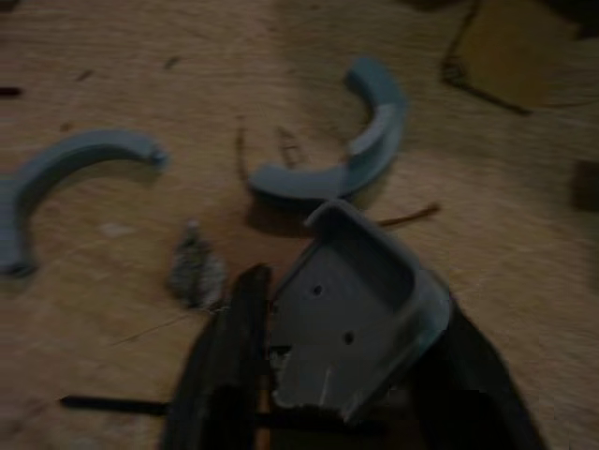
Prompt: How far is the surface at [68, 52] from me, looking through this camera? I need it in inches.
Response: 6.8 inches

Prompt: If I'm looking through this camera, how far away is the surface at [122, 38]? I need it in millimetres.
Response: 176 millimetres

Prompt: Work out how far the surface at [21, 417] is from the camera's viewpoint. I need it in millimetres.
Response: 113 millimetres

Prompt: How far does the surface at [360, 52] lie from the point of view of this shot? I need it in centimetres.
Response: 16.8 centimetres

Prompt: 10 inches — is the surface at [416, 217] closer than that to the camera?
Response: yep

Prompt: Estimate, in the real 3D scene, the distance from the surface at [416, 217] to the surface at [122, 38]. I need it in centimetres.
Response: 15.5 centimetres

